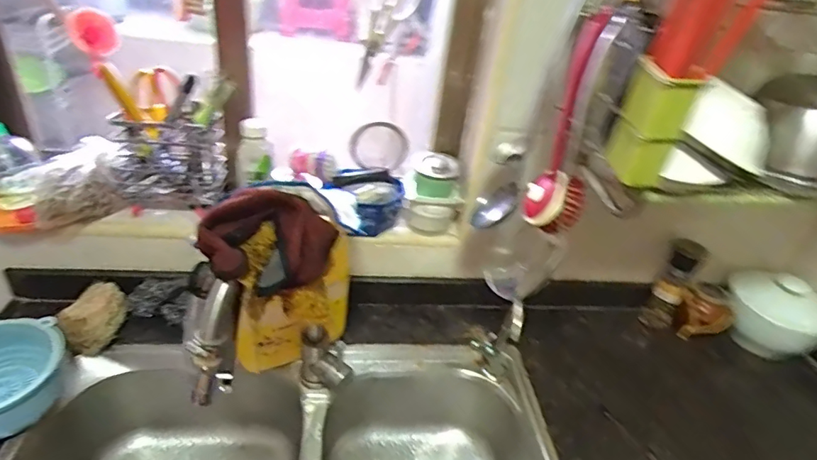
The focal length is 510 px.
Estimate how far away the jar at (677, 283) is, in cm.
95.0
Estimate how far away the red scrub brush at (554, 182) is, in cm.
61.3
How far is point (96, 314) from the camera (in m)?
0.777
